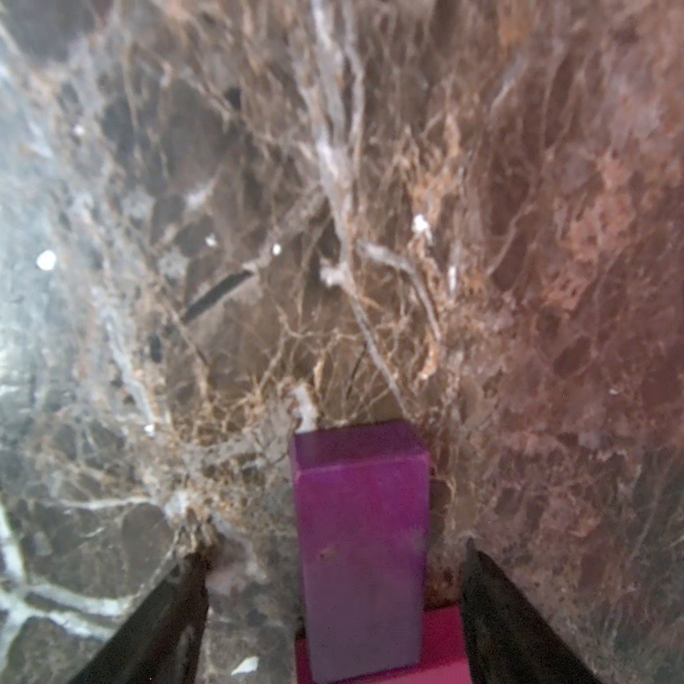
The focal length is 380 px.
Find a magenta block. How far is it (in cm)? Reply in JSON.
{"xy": [439, 639], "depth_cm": 10.5}
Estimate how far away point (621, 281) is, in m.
0.09
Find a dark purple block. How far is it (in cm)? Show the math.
Location: (359, 550)
Edges: (300, 557), (428, 546)
Span in the image = √((428 - 300)² + (557 - 546)²) = 128 px
Real span ≈ 2.9 cm
Distance = focal length × real span / span in the image = 380 × 2.9 / 128 = 8.6 cm
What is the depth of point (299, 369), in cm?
8.5
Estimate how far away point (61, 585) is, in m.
0.09
